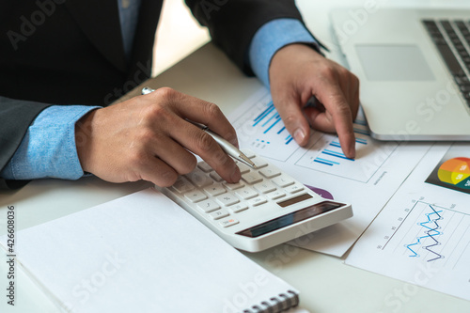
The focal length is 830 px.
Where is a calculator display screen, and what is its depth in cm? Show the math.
Location: (289, 219)
Opposite edges: (237, 234), (343, 204)
Span in pixels = sqrt((343 - 237)**2 + (234 - 204)**2) = 110 px
Physical span ~ 9.4 cm
Depth = focal length * physical span / span in pixels = 830 * 9.4 / 110 = 70.9 cm
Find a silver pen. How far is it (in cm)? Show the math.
Location: (217, 139)
Opposite edges: (144, 87), (256, 166)
Span in pixels = sqrt((256 - 144)**2 + (166 - 87)**2) = 137 px
Physical span ~ 12.6 cm
Depth = focal length * physical span / span in pixels = 830 * 12.6 / 137 = 76.3 cm
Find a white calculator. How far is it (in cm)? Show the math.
Location: (255, 205)
Opposite edges: (159, 188), (351, 216)
Span in pixels = sqrt((351 - 159)**2 + (216 - 188)**2) = 194 px
Physical span ~ 16.9 cm
Depth = focal length * physical span / span in pixels = 830 * 16.9 / 194 = 72.3 cm
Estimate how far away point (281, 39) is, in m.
0.98
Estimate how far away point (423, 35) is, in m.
1.06
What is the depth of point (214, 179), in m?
0.76
